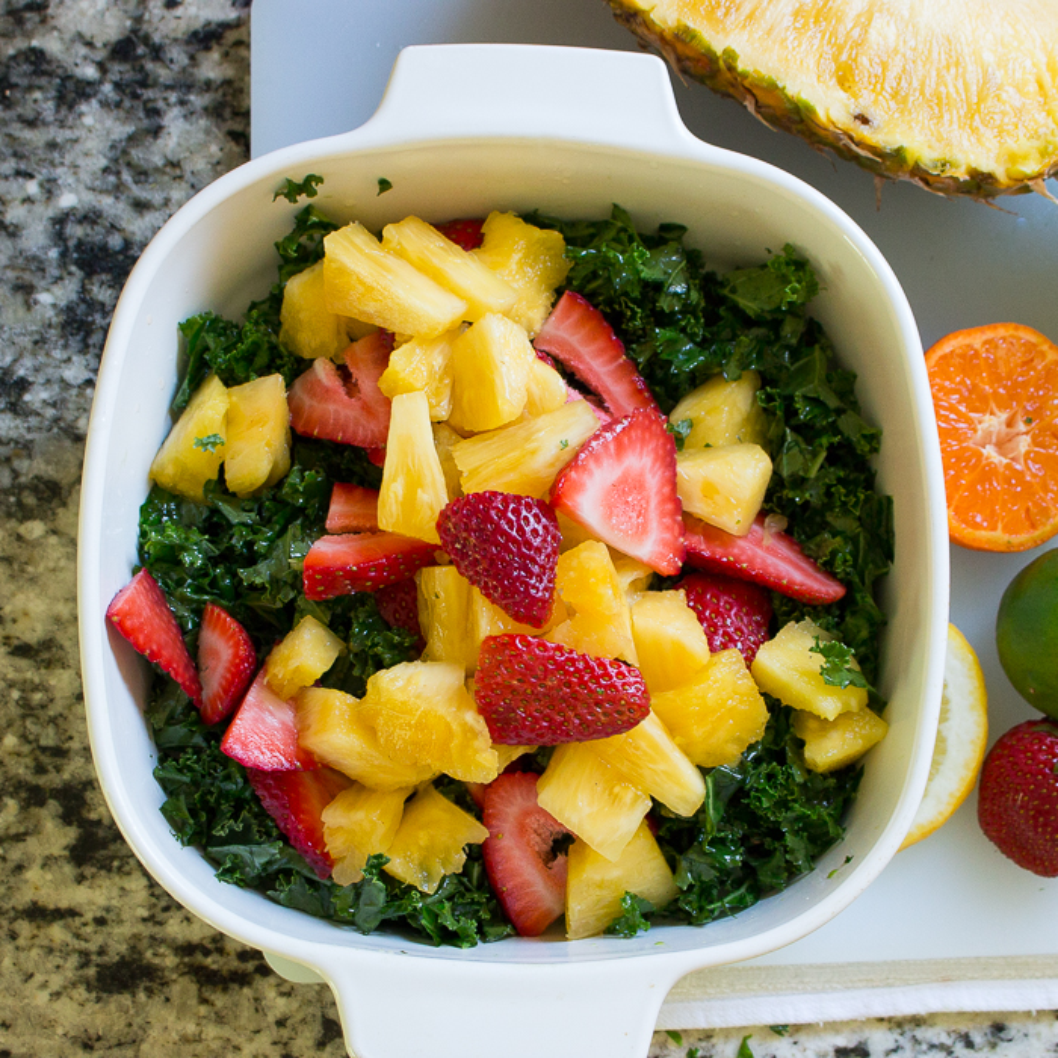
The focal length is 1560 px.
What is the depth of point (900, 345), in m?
0.40
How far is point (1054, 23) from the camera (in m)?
0.41
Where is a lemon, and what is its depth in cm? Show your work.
Location: (954, 739)
Edges: (931, 833), (972, 647)
Size in pixels = sqrt((972 - 931)^2 + (833 - 647)^2) = 190 px
Actual size ≈ 5.5 cm
Distance from the camera = focal length * actual size / size in pixels = 1560 * 5.5 / 190 = 45.2 cm
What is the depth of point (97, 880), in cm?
46.9
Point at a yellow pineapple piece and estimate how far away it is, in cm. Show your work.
Location: (525, 452)
Edges: (461, 479), (597, 420)
Size in pixels = sqrt((597 - 461)^2 + (479 - 420)^2) = 148 px
Actual size ≈ 3.8 cm
Distance from the camera = focal length * actual size / size in pixels = 1560 * 3.8 / 148 = 40.1 cm
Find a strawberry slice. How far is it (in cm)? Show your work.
Location: (553, 692)
Edges: (475, 682), (649, 706)
Size in pixels = sqrt((649 - 475)^2 + (706 - 682)^2) = 176 px
Actual size ≈ 4.3 cm
Distance from the camera = focal length * actual size / size in pixels = 1560 * 4.3 / 176 = 38.1 cm
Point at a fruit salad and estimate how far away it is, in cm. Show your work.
Location: (513, 578)
Edges: (108, 614), (887, 547)
Size in pixels = sqrt((887 - 108)^2 + (614 - 547)^2) = 782 px
Actual size ≈ 20.4 cm
Distance from the camera = focal length * actual size / size in pixels = 1560 * 20.4 / 782 = 40.7 cm
